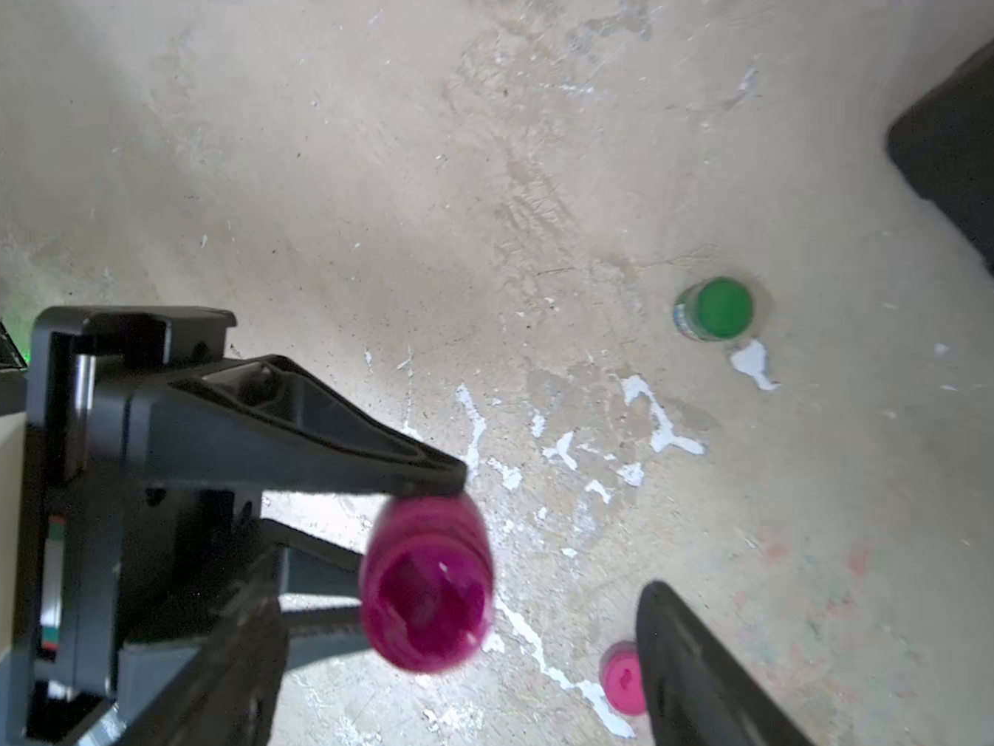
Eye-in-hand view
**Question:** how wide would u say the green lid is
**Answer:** 3.2 cm

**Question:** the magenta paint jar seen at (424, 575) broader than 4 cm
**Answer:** nope

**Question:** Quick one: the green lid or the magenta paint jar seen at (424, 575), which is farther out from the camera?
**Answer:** the green lid

